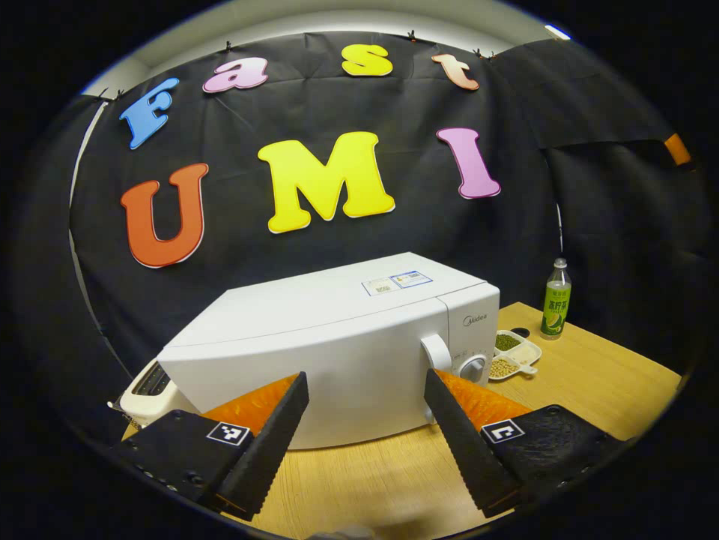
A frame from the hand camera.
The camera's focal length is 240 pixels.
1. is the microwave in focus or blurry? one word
focus
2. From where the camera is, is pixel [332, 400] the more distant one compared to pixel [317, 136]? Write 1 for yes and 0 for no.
0
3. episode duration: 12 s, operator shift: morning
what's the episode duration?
12 s
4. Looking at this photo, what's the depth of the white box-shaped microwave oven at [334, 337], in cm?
Seen from the camera, the white box-shaped microwave oven at [334, 337] lies at a depth of 22.1 cm.
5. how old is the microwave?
Can't tell the microwave's age from a photo.
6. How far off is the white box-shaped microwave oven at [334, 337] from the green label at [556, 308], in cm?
The white box-shaped microwave oven at [334, 337] lies at a distance from the green label at [556, 308] of about 51.5 cm.
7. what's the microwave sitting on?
a wooden table
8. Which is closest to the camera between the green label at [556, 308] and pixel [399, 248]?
Weighing the green label at [556, 308] against pixel [399, 248] for camera distance, the nearer is the green label at [556, 308].
